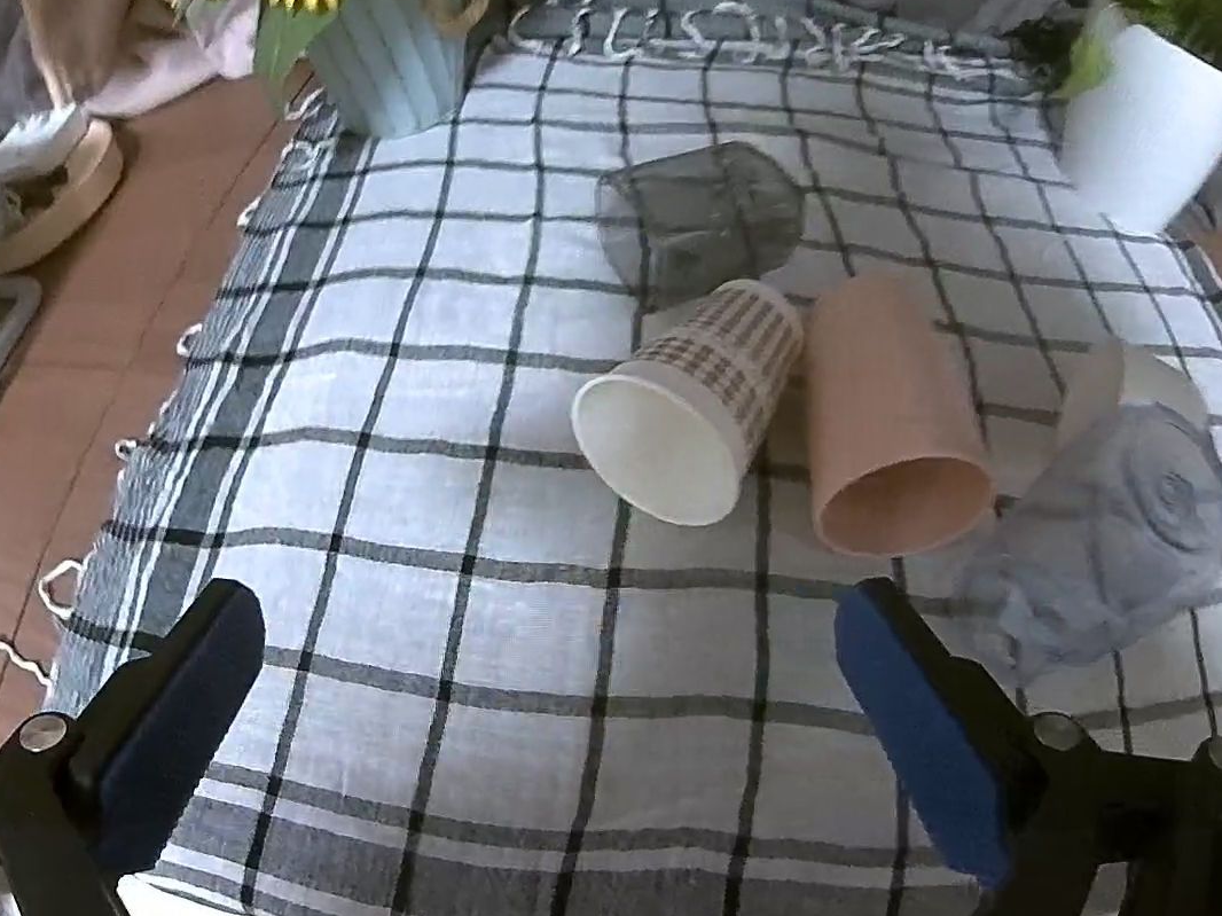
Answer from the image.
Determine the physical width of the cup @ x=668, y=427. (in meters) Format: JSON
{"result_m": 0.059}
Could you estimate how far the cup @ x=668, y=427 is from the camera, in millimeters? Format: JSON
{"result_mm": 251}
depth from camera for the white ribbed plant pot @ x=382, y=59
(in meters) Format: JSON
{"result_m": 0.416}
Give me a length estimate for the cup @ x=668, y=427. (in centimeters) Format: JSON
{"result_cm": 10.3}
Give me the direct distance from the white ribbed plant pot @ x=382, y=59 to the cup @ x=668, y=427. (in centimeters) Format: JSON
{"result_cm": 31.9}
